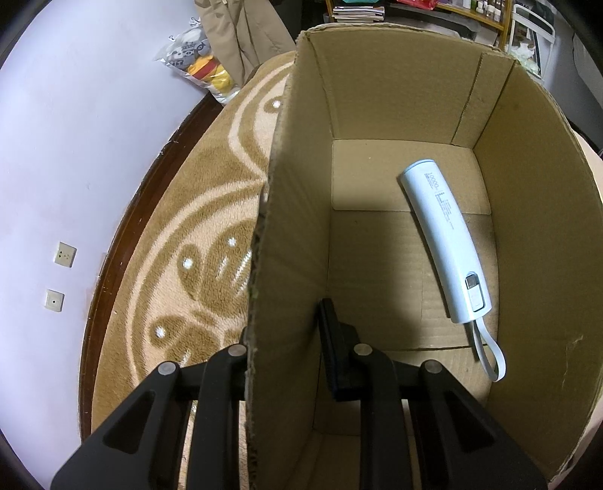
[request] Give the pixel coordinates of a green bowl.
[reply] not in view
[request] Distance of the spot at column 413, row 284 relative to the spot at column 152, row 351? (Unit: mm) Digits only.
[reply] 237
